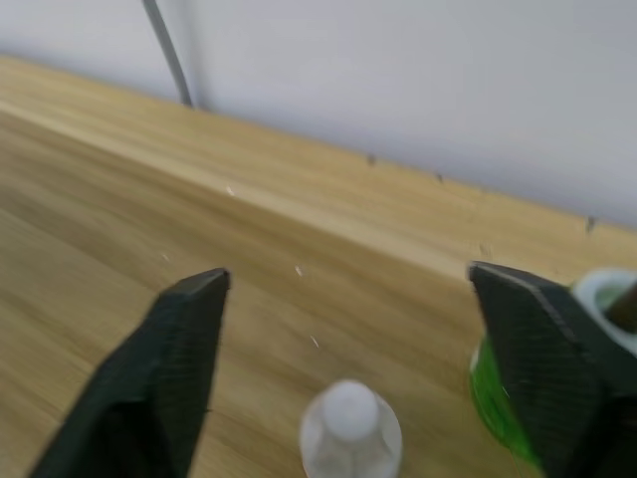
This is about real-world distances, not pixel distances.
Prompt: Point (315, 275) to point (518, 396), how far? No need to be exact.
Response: 5 inches

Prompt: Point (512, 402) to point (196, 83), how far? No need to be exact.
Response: 13 inches

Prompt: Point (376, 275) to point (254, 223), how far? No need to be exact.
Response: 3 inches

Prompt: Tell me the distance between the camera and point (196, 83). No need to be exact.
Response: 13 inches

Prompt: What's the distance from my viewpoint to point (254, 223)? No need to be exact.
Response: 9 inches

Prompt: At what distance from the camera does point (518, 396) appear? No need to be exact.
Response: 3 inches

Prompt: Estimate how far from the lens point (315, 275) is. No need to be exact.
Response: 8 inches

